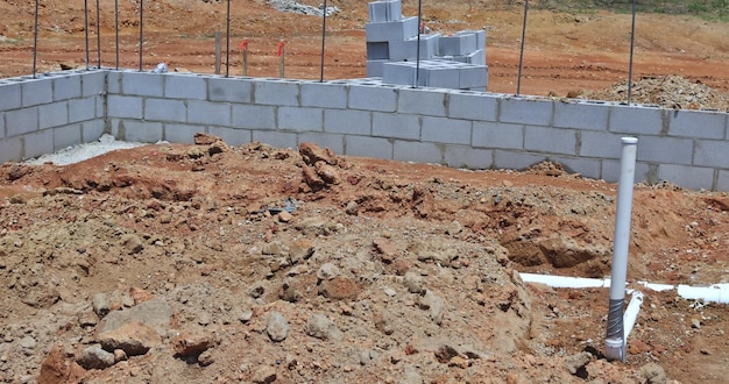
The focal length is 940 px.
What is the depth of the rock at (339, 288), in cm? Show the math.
Endpoints: (319, 288), (361, 288)
Physical span: about 27.3 cm
Span in pixels = 361 - 319 = 42 px
Depth = focal length * physical span / span in pixels = 940 * 27.3 / 42 = 611.0 cm
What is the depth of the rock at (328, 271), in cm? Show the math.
Endpoints: (316, 272), (339, 272)
Physical span: about 15.3 cm
Span in pixels = 339 - 316 = 23 px
Depth = focal length * physical span / span in pixels = 940 * 15.3 / 23 = 625.3 cm
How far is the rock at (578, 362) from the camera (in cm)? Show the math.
Endpoints: (565, 360), (591, 360)
Physical span: about 15.1 cm
Span in pixels = 591 - 565 = 26 px
Depth = focal length * physical span / span in pixels = 940 * 15.1 / 26 = 545.9 cm
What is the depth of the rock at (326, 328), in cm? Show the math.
Endpoints: (306, 323), (342, 333)
Physical span: about 21.8 cm
Span in pixels = sqrt((342 - 306)^2 + (333 - 323)^2) = 37 px
Depth = focal length * physical span / span in pixels = 940 * 21.8 / 37 = 553.8 cm
